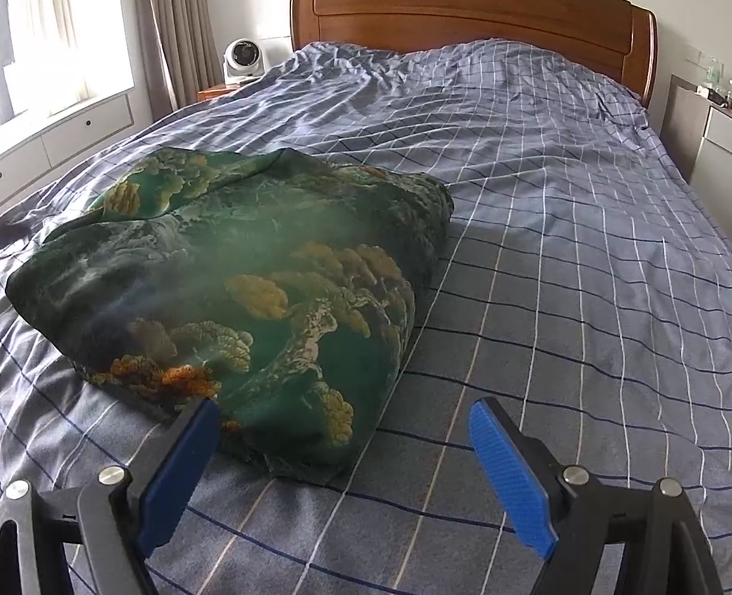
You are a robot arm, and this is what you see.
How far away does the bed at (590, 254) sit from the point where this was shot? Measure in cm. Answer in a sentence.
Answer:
Its depth is about 37 cm.
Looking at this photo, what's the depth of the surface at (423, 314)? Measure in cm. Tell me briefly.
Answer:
Depth: 30 cm.
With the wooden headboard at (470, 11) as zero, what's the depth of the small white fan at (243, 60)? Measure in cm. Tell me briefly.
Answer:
Roughly 49 cm.
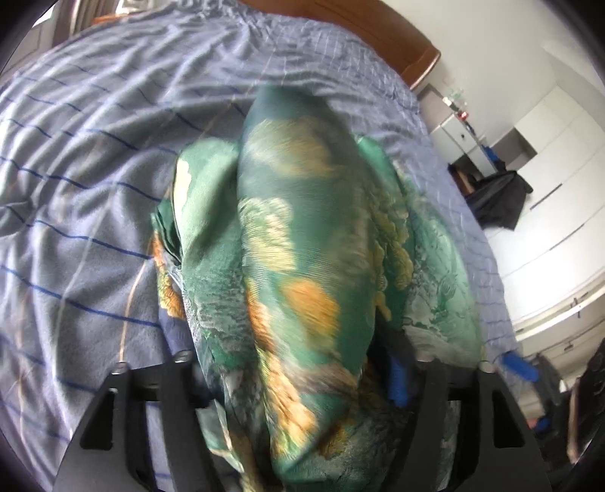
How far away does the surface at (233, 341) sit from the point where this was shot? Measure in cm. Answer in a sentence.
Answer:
Its depth is about 8 cm.
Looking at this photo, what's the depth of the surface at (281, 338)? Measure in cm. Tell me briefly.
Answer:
Depth: 6 cm.
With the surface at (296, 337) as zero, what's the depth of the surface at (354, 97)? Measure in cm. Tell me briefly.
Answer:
Roughly 51 cm.
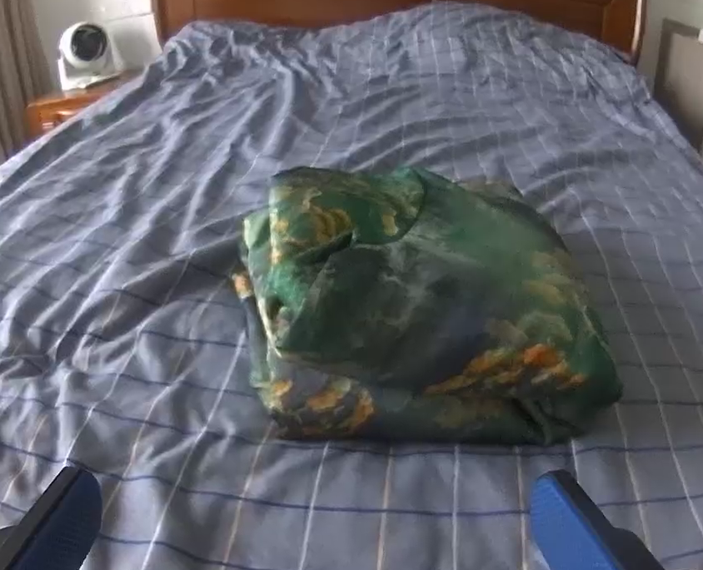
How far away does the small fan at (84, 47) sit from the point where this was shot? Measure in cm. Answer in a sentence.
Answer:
Its depth is about 167 cm.
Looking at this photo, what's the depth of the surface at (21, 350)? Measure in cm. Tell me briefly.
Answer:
Depth: 37 cm.
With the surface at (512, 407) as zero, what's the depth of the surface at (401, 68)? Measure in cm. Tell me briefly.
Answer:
Roughly 96 cm.
